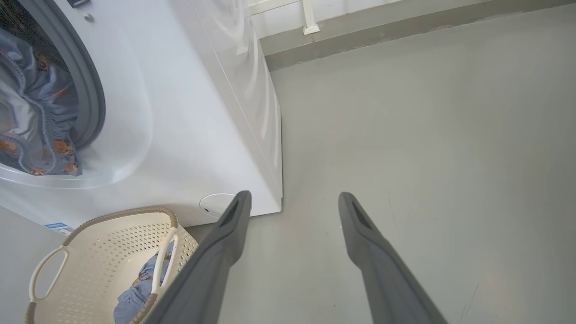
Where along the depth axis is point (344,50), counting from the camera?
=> 90.9 cm.
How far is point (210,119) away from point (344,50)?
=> 80.1 cm.
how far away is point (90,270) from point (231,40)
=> 57.2 cm.
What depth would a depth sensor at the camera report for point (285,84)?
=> 90.0 cm.
